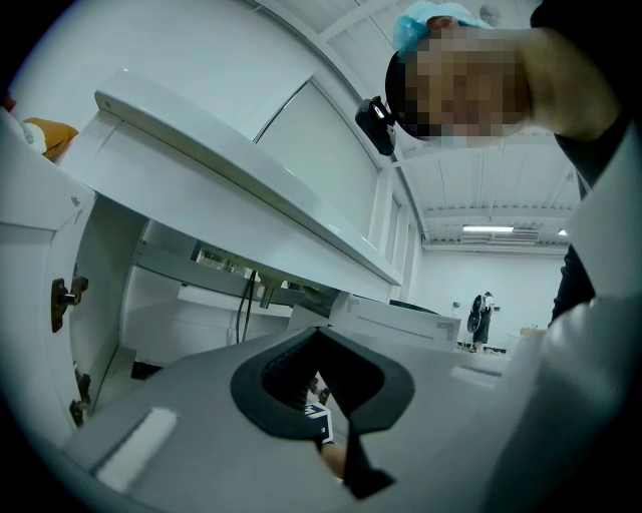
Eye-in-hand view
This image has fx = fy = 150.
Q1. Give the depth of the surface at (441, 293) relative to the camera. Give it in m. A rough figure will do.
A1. 3.55 metres.

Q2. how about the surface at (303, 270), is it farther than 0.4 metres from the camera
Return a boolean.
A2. False

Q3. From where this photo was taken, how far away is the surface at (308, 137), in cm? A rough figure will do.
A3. 108 centimetres.

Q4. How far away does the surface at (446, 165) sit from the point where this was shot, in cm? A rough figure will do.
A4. 187 centimetres.

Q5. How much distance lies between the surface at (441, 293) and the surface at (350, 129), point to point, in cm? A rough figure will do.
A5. 460 centimetres.

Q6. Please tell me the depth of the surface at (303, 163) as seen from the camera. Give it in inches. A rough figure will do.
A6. 42 inches.

